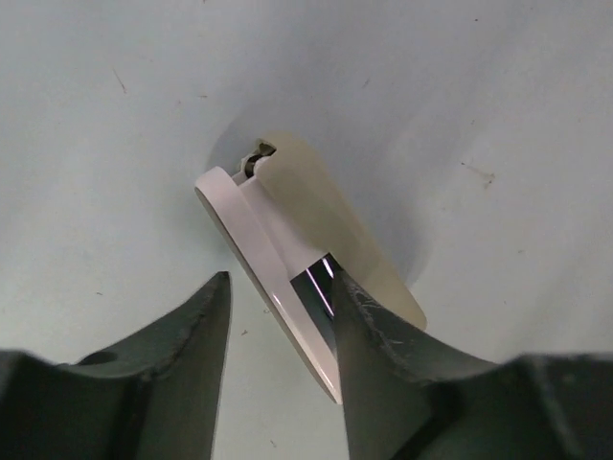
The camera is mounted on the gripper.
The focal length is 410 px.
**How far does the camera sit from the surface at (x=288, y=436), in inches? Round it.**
It's 7 in away.

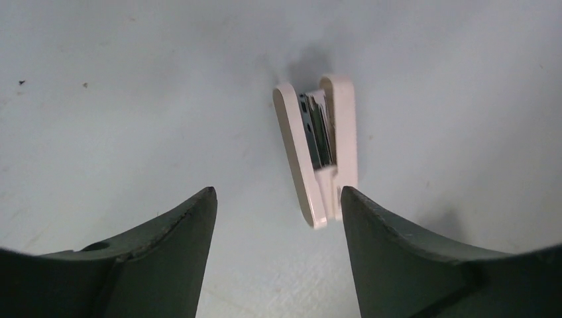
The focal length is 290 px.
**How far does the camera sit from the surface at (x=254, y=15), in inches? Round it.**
It's 8 in away.

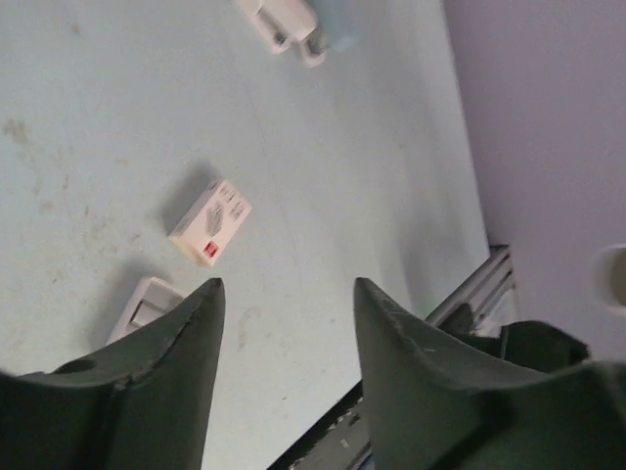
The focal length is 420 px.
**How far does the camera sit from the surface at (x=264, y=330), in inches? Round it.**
It's 13 in away.

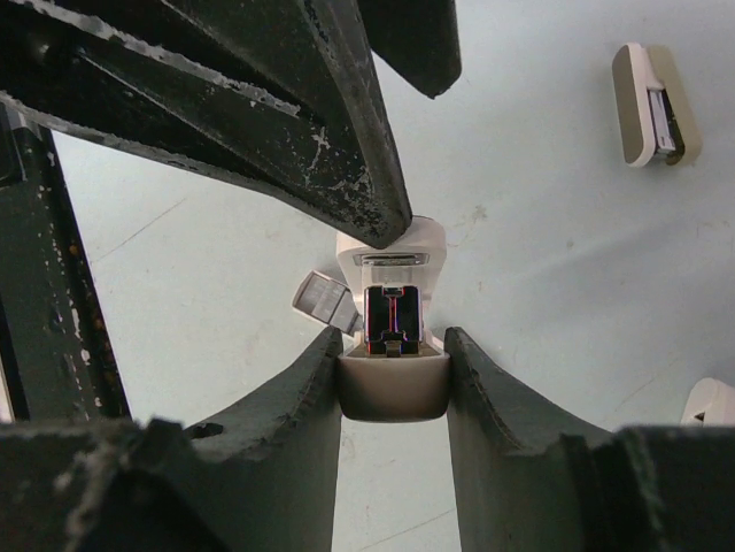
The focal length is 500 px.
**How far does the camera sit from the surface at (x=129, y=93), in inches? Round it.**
It's 4 in away.

